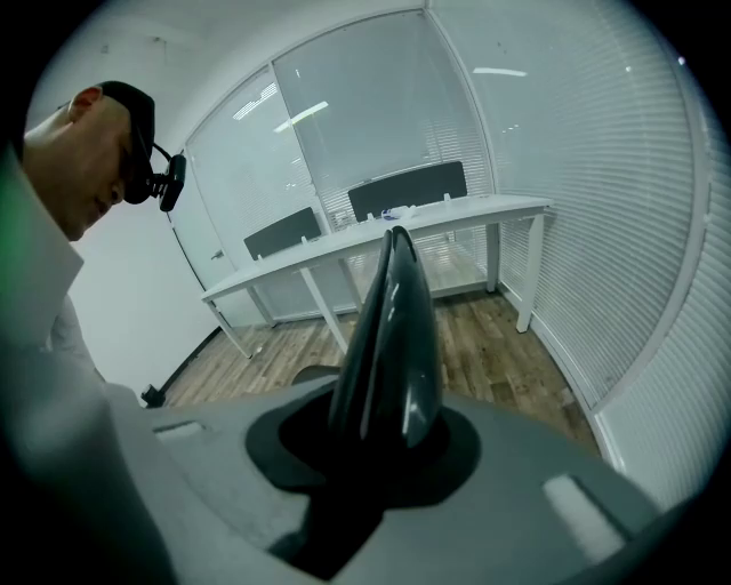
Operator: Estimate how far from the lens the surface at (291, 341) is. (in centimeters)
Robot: 152.9
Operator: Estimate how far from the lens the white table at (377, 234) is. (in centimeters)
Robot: 67.4
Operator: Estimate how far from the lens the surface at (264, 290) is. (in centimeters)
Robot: 173.4
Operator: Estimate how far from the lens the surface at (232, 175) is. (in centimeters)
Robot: 112.4
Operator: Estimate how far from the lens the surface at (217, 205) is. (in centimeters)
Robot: 127.8
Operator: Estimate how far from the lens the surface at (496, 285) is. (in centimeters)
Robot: 121.9
